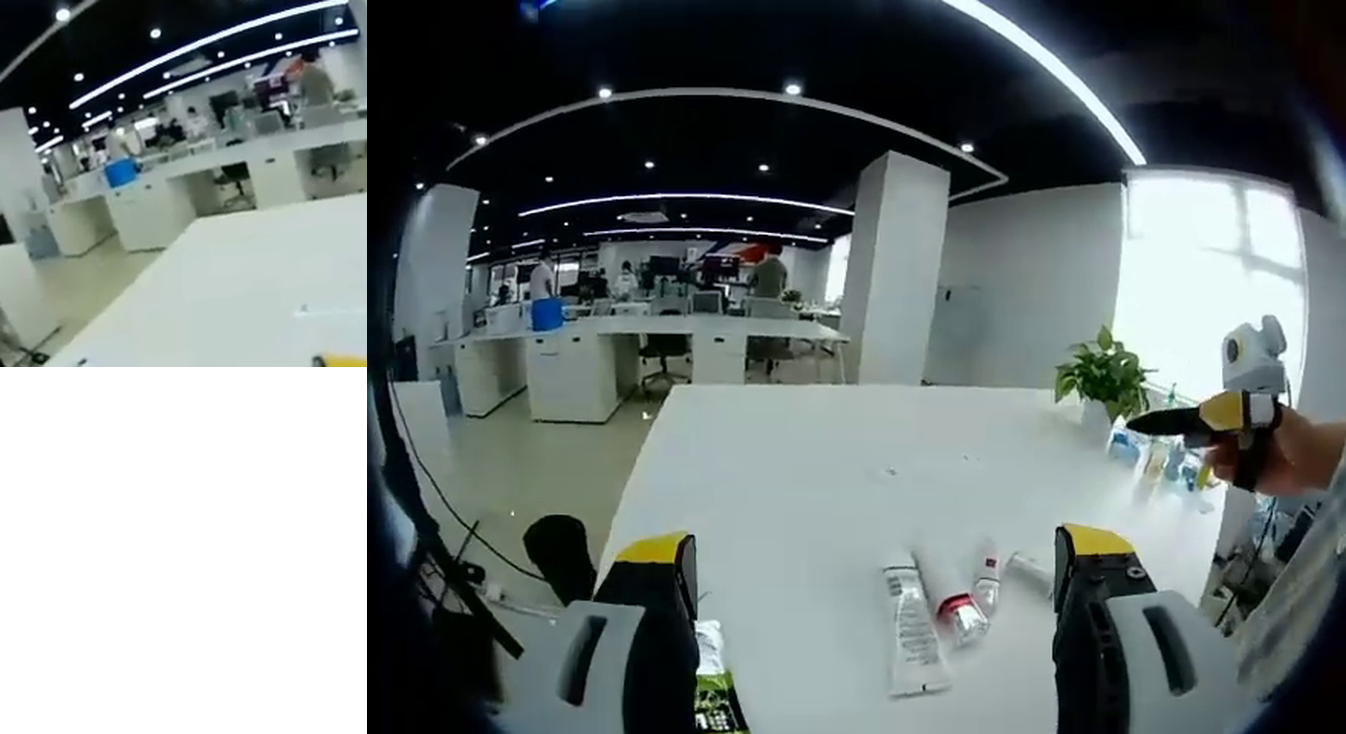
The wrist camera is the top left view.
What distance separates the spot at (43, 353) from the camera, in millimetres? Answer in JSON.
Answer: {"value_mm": 1591}
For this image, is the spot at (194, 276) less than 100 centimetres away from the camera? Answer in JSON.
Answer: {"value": true}
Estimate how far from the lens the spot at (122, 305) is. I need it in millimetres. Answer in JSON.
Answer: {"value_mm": 683}
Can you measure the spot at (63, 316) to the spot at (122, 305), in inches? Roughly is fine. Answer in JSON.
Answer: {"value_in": 73}
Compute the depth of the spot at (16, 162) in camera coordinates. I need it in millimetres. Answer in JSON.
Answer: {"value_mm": 4211}
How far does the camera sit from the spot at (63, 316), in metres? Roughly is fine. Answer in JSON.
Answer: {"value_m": 2.14}
